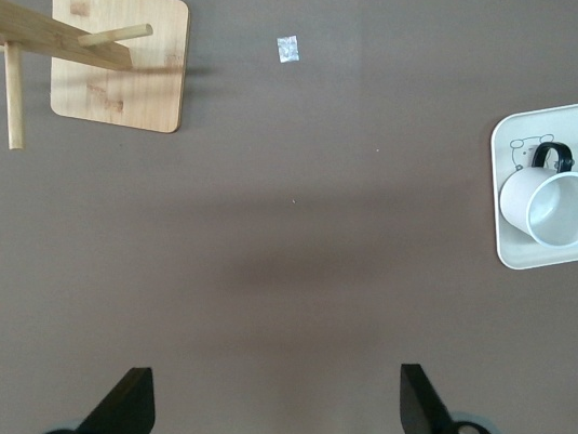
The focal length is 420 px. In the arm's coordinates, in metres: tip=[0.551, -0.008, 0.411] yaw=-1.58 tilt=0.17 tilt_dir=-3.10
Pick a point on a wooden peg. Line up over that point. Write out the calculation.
Wooden peg: pixel (140, 30)
Spot straight below the gripper: (295, 183)
Offset right in the picture ≈ -0.130 m
Offset up in the picture ≈ 0.168 m
Picture right, in the arm's axes = (cos(yaw), sin(yaw)) = (cos(-1.58), sin(-1.58)) = (-0.009, -1.000)
Picture up, in the arm's axes = (-sin(yaw), cos(yaw)) = (1.000, -0.009)
Move = offset right · picture right + offset up · picture up = -0.130 · (-0.009, -1.000) + 0.168 · (1.000, -0.009) = (0.169, 0.128) m
Target = tip + move = (0.551, -0.008) + (0.169, 0.128) = (0.720, 0.120) m
Length of the move = √(0.169² + 0.128²) = 0.212 m
Lined up already (within 0.02 m)? 0.212 ≥ 0.02, so no
